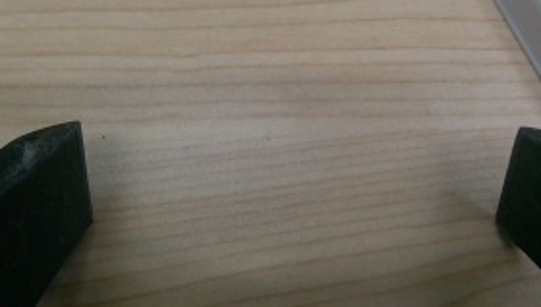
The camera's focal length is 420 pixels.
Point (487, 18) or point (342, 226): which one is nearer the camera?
Point (342, 226).
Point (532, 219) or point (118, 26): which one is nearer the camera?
Point (532, 219).
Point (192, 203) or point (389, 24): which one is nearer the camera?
Point (192, 203).
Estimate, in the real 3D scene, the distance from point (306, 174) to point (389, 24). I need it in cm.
~5.3 centimeters.
